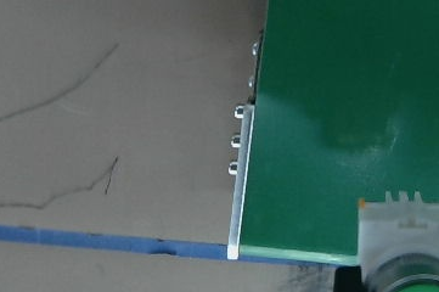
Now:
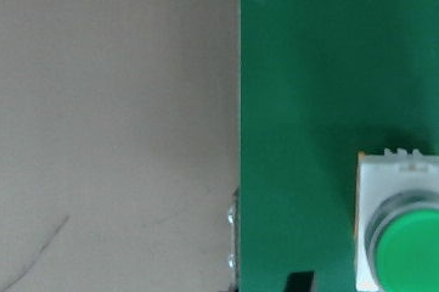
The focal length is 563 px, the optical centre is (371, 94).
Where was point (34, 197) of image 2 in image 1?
[92, 25]
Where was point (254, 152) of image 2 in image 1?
[280, 3]
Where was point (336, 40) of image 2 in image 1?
out of view
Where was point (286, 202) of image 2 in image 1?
[298, 42]
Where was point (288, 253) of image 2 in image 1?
[295, 79]
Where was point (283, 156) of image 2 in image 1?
[301, 8]
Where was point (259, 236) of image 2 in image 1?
[276, 64]
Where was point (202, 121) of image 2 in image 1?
out of view
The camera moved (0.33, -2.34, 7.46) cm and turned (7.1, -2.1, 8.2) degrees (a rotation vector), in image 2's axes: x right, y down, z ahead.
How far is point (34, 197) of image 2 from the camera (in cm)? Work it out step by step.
Same point in image 1: (92, 25)
Lens distortion: small
Corrected for the turn = (92, 25) rotated by (-7.1, 2.1, -8.2) degrees = (116, 134)
Shift in x = 116 − 34 = 82 px
Pixels from centre = 116 − 371 = -255 px
Depth = (focal length × move right − pixels from centre × move ahead) / shift = (563 × 0.33 − (-255) × 7.46) / 82 = (185.79 − (-1902.3)) / 82 = 2088.09 / 82 = 25.5 cm
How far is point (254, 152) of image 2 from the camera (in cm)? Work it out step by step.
Same point in image 1: (280, 3)
Lens distortion: small
Corrected for the turn = (280, 3) rotated by (-7.1, 2.1, -8.2) degrees = (295, 86)
Shift in y = 86 − 152 = -66 px
Pixels from centre = 86 − 94 = -8 px
Depth = (focal length × move down − pixels from centre × move ahead) / shift = (563 × (-2.34) − (-8) × 7.46) / (-66) = (-1317.42 − (-59.68)) / (-66) = -1257.74 / (-66) = 19.1 cm
